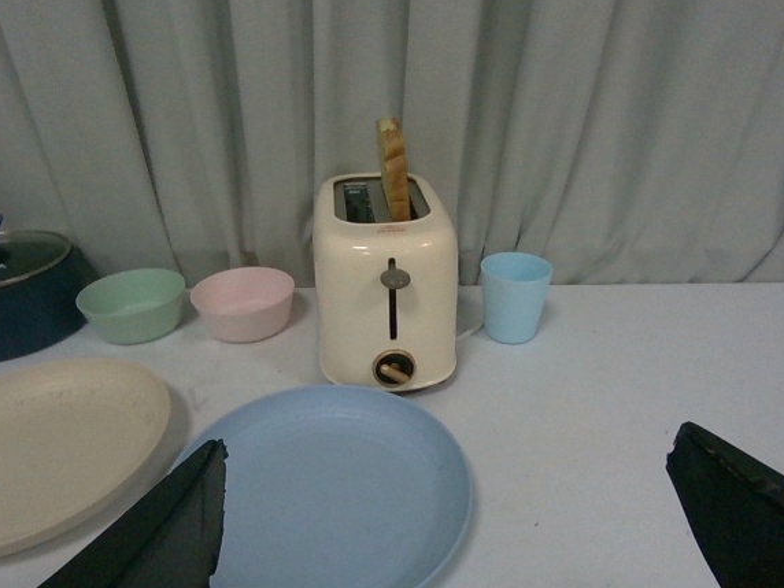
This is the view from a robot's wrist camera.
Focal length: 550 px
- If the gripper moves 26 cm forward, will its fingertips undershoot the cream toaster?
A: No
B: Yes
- B: Yes
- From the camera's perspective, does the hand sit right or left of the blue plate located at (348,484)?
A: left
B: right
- B: right
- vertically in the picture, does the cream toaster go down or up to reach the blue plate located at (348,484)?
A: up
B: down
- B: down
